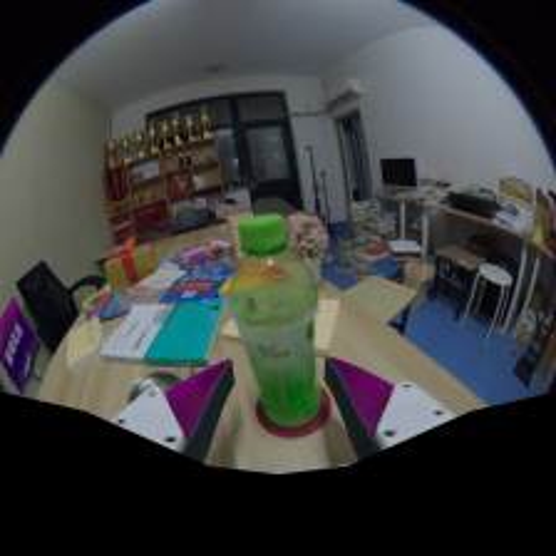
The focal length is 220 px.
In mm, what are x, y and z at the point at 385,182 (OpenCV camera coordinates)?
(1345, -1191, 2312)

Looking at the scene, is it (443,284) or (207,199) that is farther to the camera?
(207,199)

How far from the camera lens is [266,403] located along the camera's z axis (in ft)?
0.592

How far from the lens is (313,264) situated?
1.482ft

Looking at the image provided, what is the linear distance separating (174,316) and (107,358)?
0.610 ft

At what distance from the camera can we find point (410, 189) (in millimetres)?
1950

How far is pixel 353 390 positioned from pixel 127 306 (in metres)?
0.589

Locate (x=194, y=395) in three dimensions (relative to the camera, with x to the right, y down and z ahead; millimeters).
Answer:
(-46, 65, 98)

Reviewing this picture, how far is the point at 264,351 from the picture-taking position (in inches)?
5.51

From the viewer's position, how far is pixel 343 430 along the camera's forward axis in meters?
0.181

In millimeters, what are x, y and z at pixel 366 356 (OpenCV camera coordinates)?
(125, 114, 280)

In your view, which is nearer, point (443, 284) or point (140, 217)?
point (443, 284)

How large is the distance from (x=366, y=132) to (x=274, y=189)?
171.9cm

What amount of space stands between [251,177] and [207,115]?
125.8cm

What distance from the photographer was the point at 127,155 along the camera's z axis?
2.113 m

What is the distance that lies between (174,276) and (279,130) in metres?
3.337

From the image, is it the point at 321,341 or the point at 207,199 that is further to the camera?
the point at 207,199

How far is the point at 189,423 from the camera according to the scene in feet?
0.246

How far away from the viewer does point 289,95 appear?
8.665 feet

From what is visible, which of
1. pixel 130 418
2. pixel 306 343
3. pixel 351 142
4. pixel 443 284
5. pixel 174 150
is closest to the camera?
pixel 130 418

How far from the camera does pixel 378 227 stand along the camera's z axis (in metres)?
1.944

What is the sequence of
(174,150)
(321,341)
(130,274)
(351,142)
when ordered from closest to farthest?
(321,341) < (130,274) < (174,150) < (351,142)

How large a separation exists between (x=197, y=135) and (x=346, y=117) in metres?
2.373
